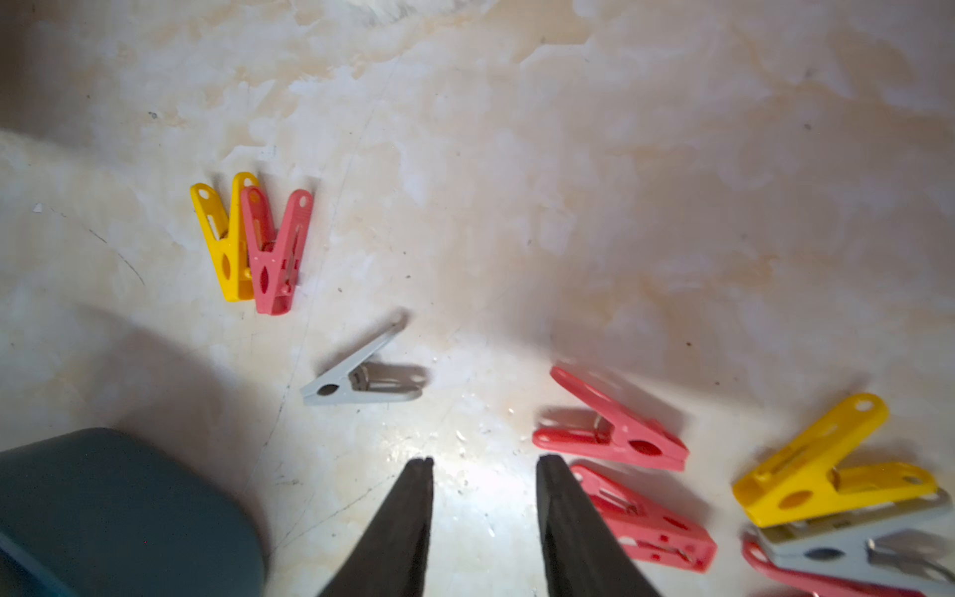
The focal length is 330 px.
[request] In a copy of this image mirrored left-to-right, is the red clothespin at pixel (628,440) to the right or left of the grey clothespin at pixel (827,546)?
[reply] right
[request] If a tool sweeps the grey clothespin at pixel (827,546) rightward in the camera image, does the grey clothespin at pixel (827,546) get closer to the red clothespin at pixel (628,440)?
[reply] no
